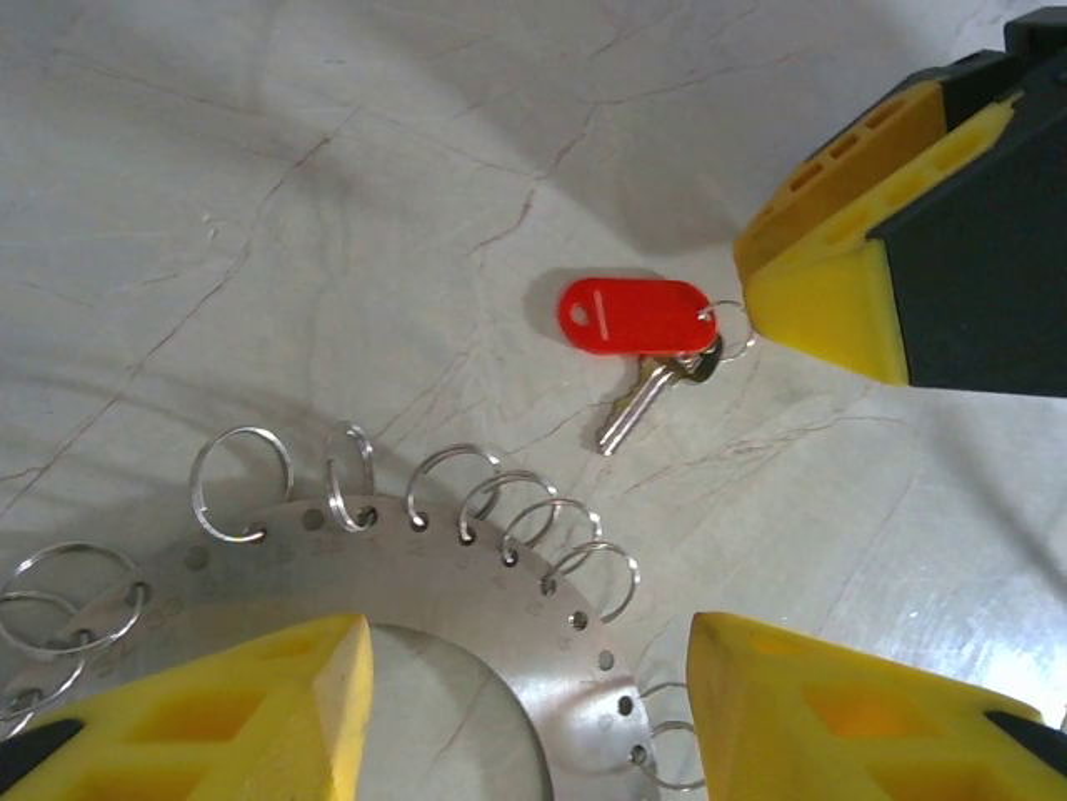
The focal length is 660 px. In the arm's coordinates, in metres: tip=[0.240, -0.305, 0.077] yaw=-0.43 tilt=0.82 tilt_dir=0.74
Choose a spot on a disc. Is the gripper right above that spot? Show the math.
Disc: at (449, 561)
Going straight down, the gripper lands at: (429, 632)
Offset right in the image ≈ 0.004 m
Offset up in the image ≈ 0.015 m
Image right, in the arm's axes = (cos(yaw), sin(yaw)) = (cos(-0.43), sin(-0.43)) = (0.909, -0.417)
Image up, in the arm's axes = (-sin(yaw), cos(yaw)) = (0.417, 0.909)
Move = offset right × image right + offset up × image up = 0.004 × (0.909, -0.417) + 0.015 × (0.417, 0.909) = (0.010, 0.012) m
Target = tip + move = (0.240, -0.305) + (0.010, 0.012) = (0.250, -0.293) m
Distance to move = √(0.010² + 0.012²) = 0.016 m
Lined up (within 0.02 m)? 0.016 < 0.02, so yes
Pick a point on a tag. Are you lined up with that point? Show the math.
Tag: at (636, 312)
Going straight down, the gripper lands at: (429, 632)
Offset right in the image ≈ 0.054 m
Offset up in the image ≈ 0.082 m
Image right, in the arm's axes = (cos(yaw), sin(yaw)) = (cos(-0.43), sin(-0.43)) = (0.909, -0.417)
Image up, in the arm's axes = (-sin(yaw), cos(yaw)) = (0.417, 0.909)
Move = offset right × image right + offset up × image up = 0.054 × (0.909, -0.417) + 0.082 × (0.417, 0.909) = (0.083, 0.052) m
Target = tip + move = (0.240, -0.305) + (0.083, 0.052) = (0.323, -0.253) m
Distance to move = √(0.083² + 0.052²) = 0.098 m
Lined up (within 0.02 m)? 0.098 ≥ 0.02, so no
